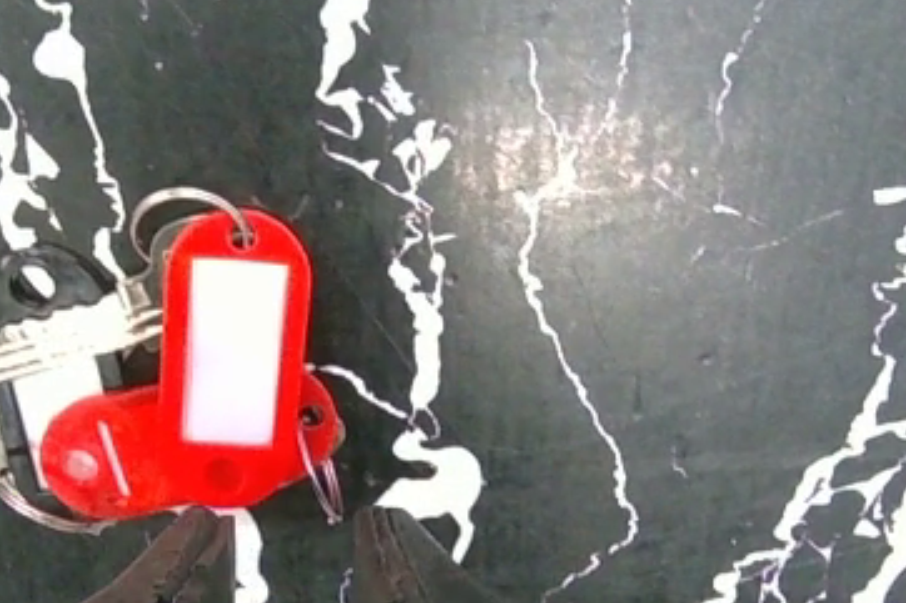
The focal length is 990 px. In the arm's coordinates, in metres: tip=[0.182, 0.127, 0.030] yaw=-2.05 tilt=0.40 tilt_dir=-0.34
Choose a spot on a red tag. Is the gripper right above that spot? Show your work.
Red tag: at (231, 424)
Spot straight below the gripper: (267, 464)
Gap right in the picture ≈ -0.005 m
Gap up in the picture ≈ 0.008 m
Picture right, in the arm's axes = (cos(yaw), sin(yaw)) = (cos(-2.05), sin(-2.05)) = (-0.461, -0.887)
Picture up, in the arm's axes = (-sin(yaw), cos(yaw)) = (0.887, -0.461)
Move = gap right × picture right + gap up × picture up = -0.005 × (-0.461, -0.887) + 0.008 × (0.887, -0.461) = (0.009, 0.001) m
New position = tip + move = (0.182, 0.127) + (0.009, 0.001) = (0.191, 0.128) m
Distance to move = √(0.009² + 0.001²) = 0.009 m
Lined up (within 0.02 m)? 0.009 < 0.02, so yes
